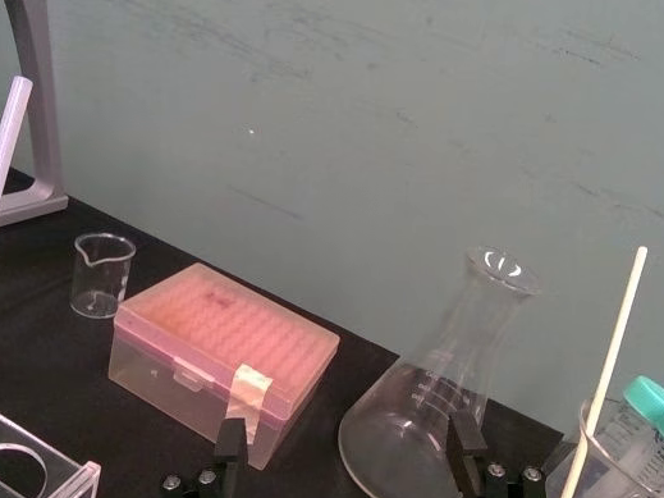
the depth at the surface at (346,405)?
35.6 cm
Is the surface at (238,156) in excess of 30 cm from the lens? Yes or no?
yes
Estimate the distance from the camera to the surface at (581,122).
57.3 cm
